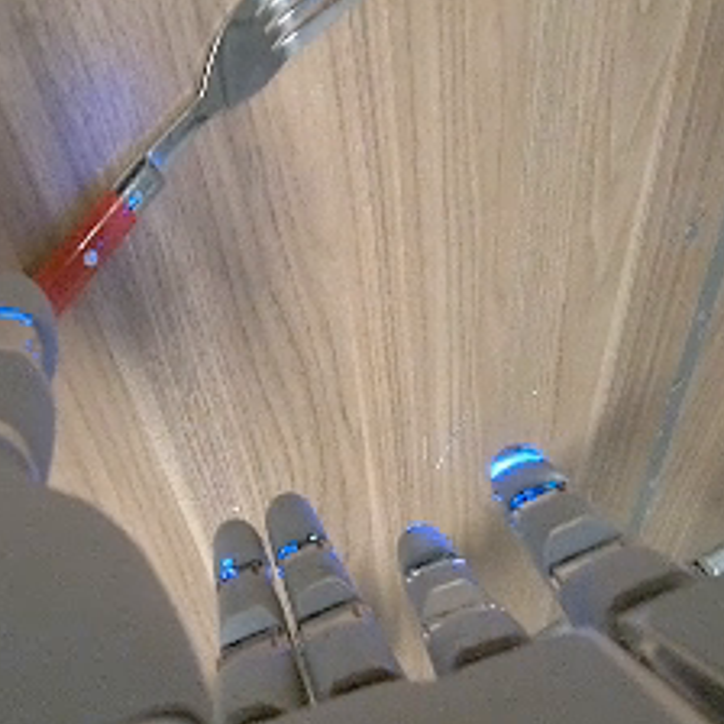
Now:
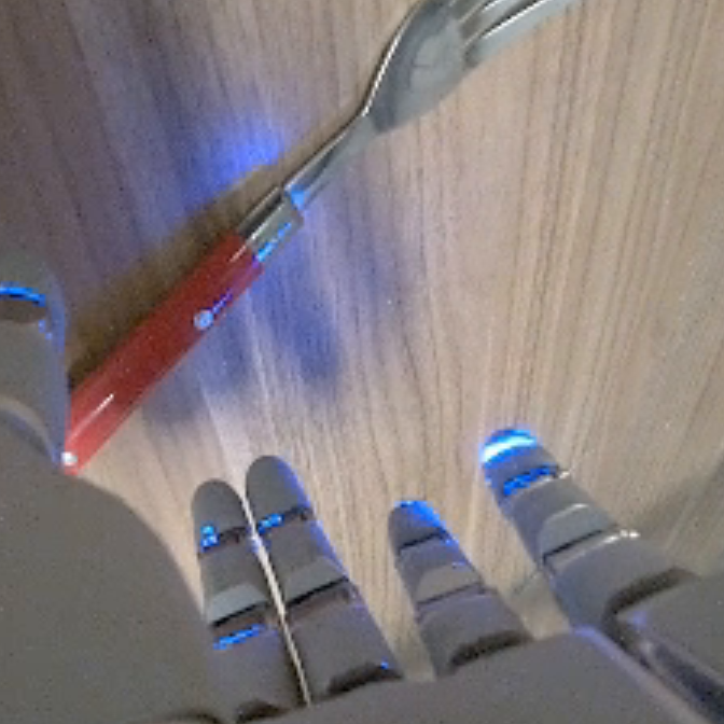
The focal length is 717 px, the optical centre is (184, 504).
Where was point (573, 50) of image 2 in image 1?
[363, 52]
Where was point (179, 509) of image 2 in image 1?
[97, 449]
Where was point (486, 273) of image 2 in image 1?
[332, 237]
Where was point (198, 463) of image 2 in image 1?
[109, 404]
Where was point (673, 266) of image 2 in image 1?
[497, 238]
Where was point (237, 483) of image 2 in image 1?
[146, 426]
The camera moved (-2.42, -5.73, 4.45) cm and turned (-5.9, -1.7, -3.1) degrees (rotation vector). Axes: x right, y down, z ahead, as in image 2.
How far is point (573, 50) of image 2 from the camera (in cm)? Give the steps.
Same point in image 1: (363, 52)
Lens distortion: small, but non-square pixels can throw off triangulation
Estimated depth: about 19.1 cm
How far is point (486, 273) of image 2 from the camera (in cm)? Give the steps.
Same point in image 1: (332, 237)
Lens distortion: small, but non-square pixels can throw off triangulation
Estimated depth: about 24.0 cm
